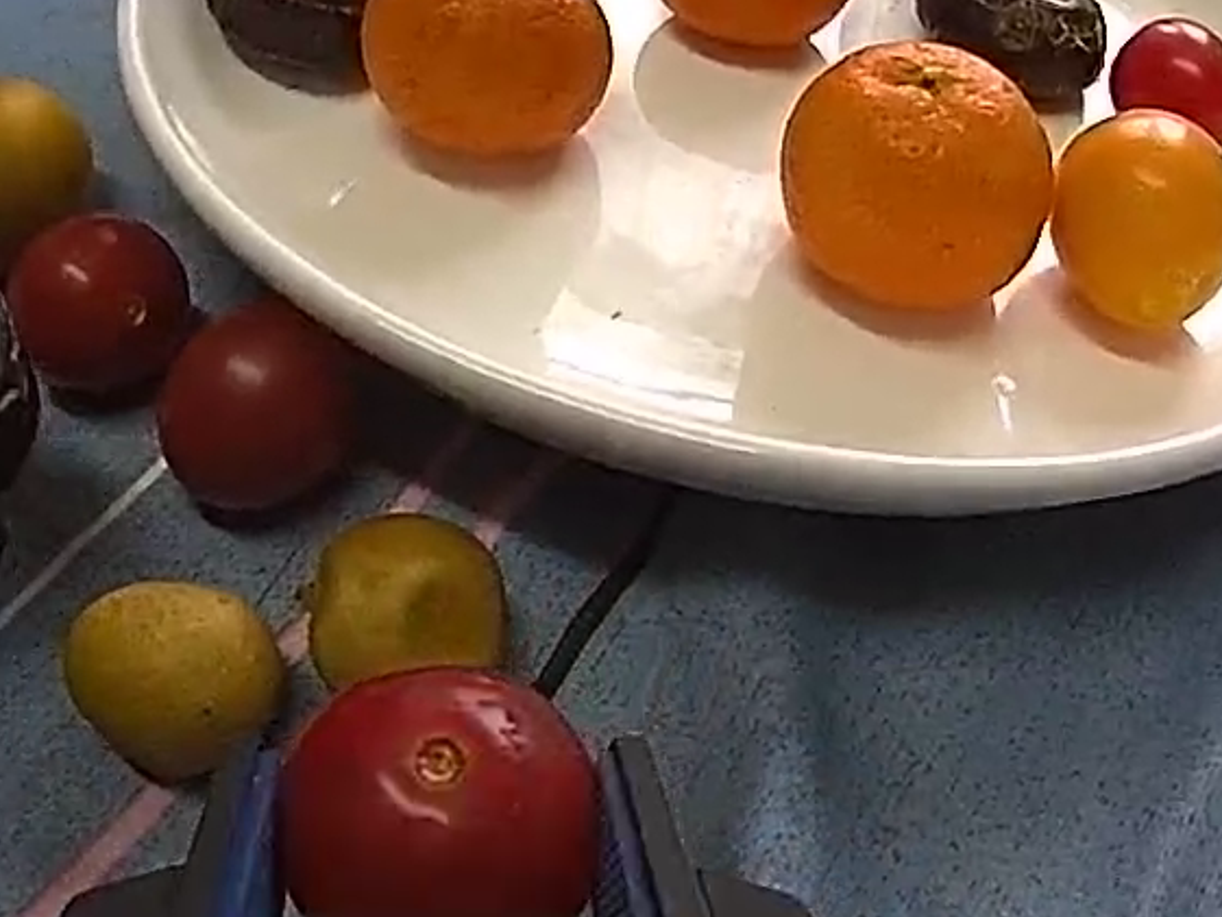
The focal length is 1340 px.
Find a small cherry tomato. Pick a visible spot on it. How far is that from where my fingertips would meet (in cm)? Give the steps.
Where the fingertips would meet: at (451, 810), depth ≈ 12.9 cm
Small cherry tomato: at (99, 288), depth ≈ 20.7 cm
Forward = object depth − fingertip depth = 20.7 − 12.9 = 7.8 cm
Right of the fingertips ≈ -5.5 cm
Down from the fingertips ≈ -6.1 cm
Total distance = √(forward² + right² + down²) = √(7.8² + (-5.5)² + (-6.1)²) = 11.3 cm
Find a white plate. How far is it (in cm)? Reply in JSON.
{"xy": [619, 299], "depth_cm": 21.9}
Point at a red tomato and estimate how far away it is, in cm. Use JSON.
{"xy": [436, 809], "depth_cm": 11.0}
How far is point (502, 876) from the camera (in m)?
0.11
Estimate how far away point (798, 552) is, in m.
0.19
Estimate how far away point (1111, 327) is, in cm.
21.2
